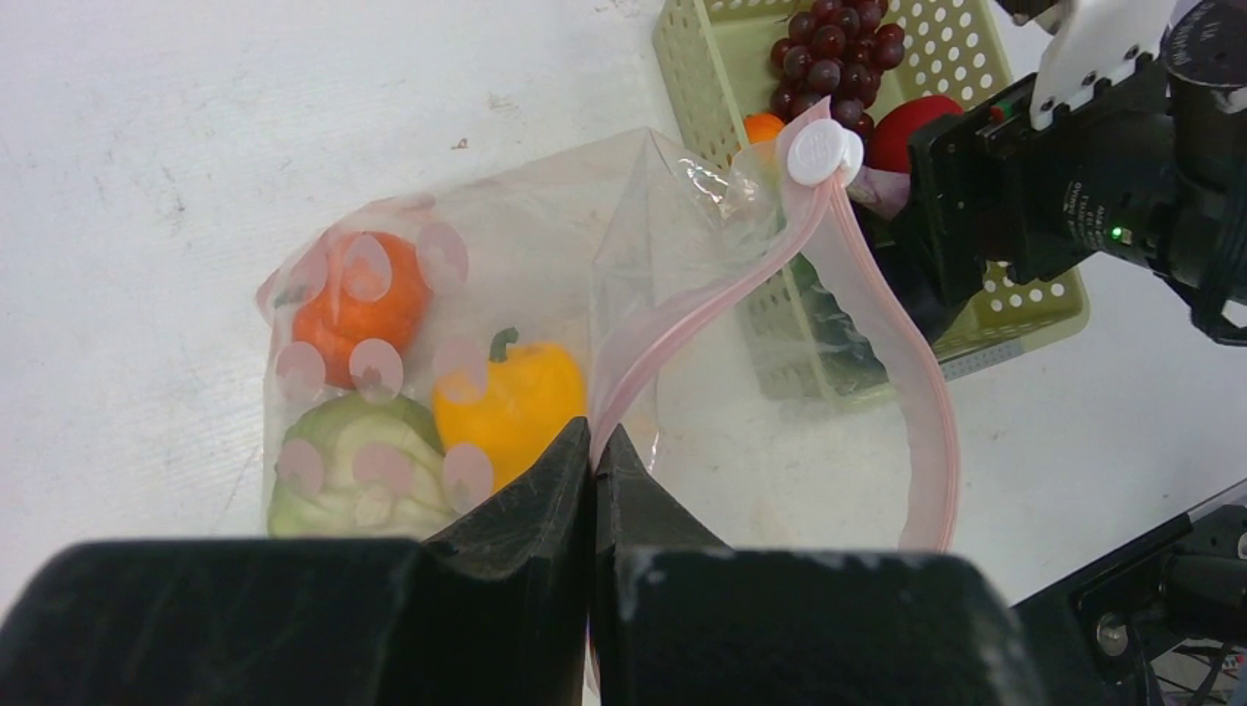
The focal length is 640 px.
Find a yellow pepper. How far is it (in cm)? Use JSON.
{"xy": [512, 419], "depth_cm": 28.6}
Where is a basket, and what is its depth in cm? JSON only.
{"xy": [721, 99], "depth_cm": 36.5}
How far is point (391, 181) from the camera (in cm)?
38.4
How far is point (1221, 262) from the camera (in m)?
0.217
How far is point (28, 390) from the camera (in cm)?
32.3
